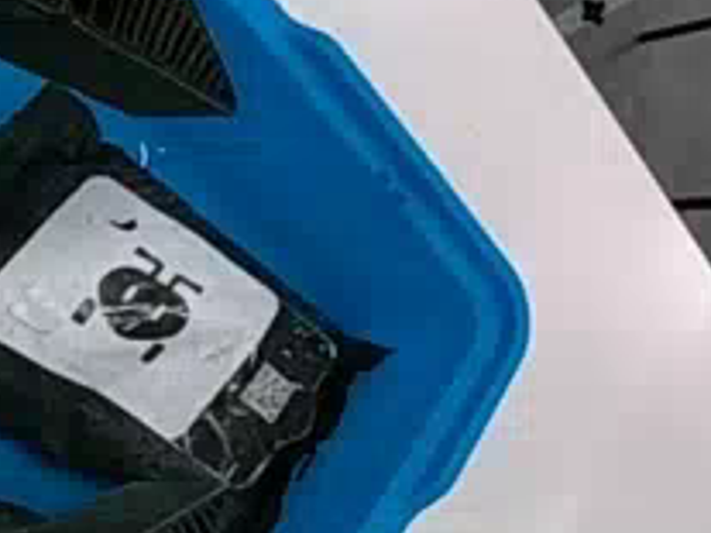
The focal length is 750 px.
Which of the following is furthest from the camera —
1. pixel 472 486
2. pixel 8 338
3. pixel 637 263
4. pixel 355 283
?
pixel 637 263

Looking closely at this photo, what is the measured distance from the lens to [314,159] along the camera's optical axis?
24.2cm

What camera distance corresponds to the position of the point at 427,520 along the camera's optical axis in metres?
0.305

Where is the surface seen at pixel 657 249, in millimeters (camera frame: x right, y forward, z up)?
(179, 418, 11)

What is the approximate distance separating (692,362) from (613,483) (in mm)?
105

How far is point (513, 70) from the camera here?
0.374 metres

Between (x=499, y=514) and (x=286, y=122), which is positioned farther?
(x=499, y=514)

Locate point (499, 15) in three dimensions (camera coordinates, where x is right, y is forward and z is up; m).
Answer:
(0.074, 0.375, 0.127)

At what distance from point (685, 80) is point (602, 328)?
5.472ft

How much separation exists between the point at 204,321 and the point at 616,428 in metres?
0.244

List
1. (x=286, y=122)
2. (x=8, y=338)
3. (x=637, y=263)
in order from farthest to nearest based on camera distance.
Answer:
1. (x=637, y=263)
2. (x=286, y=122)
3. (x=8, y=338)

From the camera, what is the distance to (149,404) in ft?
0.728

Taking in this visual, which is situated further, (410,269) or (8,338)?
(410,269)

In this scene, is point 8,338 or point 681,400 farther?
point 681,400

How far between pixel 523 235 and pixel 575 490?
129mm

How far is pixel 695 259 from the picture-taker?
43.9 centimetres

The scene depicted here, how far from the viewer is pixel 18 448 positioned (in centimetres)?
23.2

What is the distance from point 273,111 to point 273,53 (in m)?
0.020

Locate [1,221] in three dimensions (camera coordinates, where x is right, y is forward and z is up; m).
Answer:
(-0.091, 0.217, 0.011)

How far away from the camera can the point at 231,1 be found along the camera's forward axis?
0.217m

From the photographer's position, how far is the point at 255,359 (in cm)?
23.5

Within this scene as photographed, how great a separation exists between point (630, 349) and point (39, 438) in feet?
0.953

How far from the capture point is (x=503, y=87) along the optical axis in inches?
14.51
